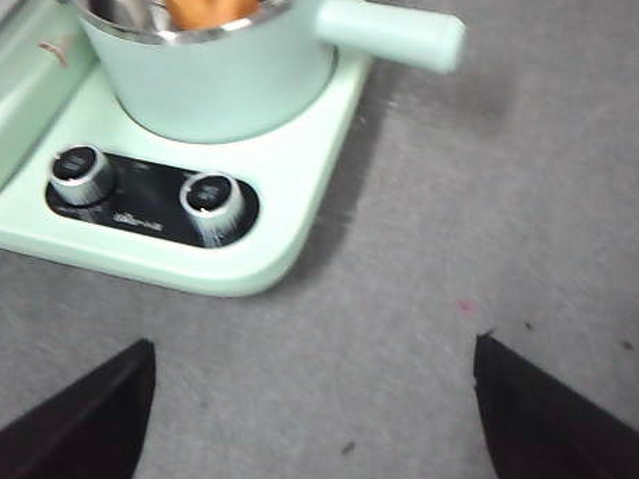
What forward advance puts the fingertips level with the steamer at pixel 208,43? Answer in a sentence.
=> Projected onto the approach axis, the distance from the fingertips to the steamer at pixel 208,43 comes to 9.3 in.
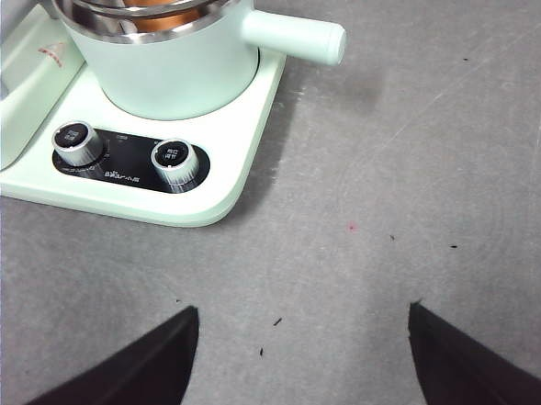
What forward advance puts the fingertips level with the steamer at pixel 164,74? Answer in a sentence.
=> Projected onto the approach axis, the distance from the fingertips to the steamer at pixel 164,74 comes to 9.4 in.
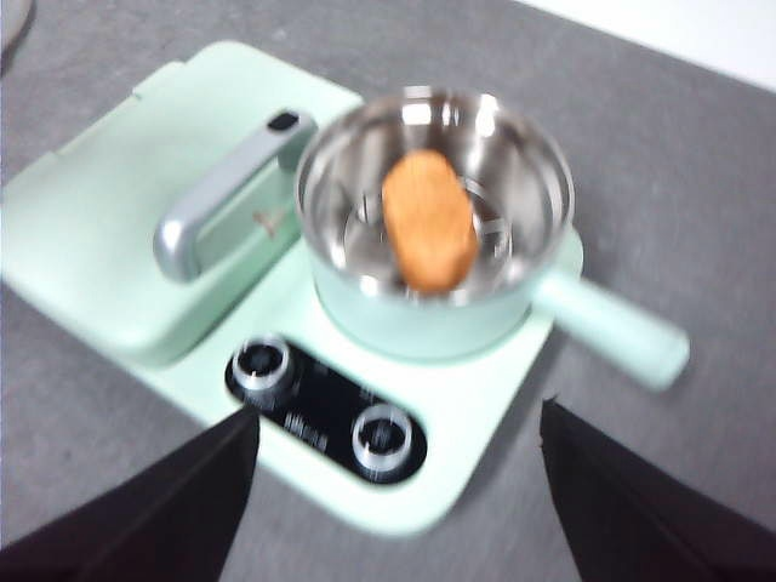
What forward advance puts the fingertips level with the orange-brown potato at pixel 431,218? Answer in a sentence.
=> Projected onto the approach axis, the distance from the fingertips to the orange-brown potato at pixel 431,218 comes to 7.5 in.
